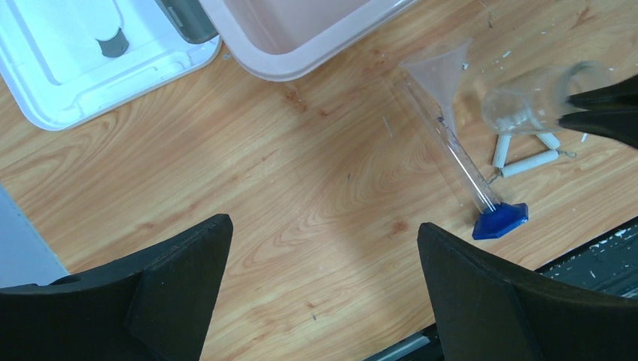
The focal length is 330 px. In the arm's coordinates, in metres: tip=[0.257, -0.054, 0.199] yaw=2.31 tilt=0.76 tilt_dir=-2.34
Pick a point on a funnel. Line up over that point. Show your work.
Funnel: pixel (435, 65)
Spot straight below the gripper: (335, 181)
Error right in the image ≈ 0.093 m
Error up in the image ≈ 0.114 m
Image right, in the arm's axes = (cos(yaw), sin(yaw)) = (cos(2.31), sin(2.31)) = (-0.674, 0.739)
Image up, in the arm's axes = (-sin(yaw), cos(yaw)) = (-0.739, -0.674)
Move = error right × image right + error up × image up = 0.093 × (-0.674, 0.739) + 0.114 × (-0.739, -0.674) = (-0.147, -0.008) m
Target = tip + move = (0.257, -0.054) + (-0.147, -0.008) = (0.110, -0.062) m
Distance to move = √((-0.147)² + (-0.008)²) = 0.147 m
Lined up before the move (within 0.02 m)? 0.147 ≥ 0.02, so no
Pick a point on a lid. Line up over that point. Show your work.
Lid: pixel (92, 53)
Spot straight below the gripper: (335, 181)
Error right in the image ≈ -0.247 m
Error up in the image ≈ 0.125 m
Image right, in the arm's axes = (cos(yaw), sin(yaw)) = (cos(2.31), sin(2.31)) = (-0.674, 0.739)
Image up, in the arm's axes = (-sin(yaw), cos(yaw)) = (-0.739, -0.674)
Move = error right × image right + error up × image up = -0.247 × (-0.674, 0.739) + 0.125 × (-0.739, -0.674) = (0.074, -0.267) m
Target = tip + move = (0.257, -0.054) + (0.074, -0.267) = (0.331, -0.321) m
Distance to move = √(0.074² + (-0.267)²) = 0.277 m
Lined up before the move (within 0.02 m)? 0.277 ≥ 0.02, so no
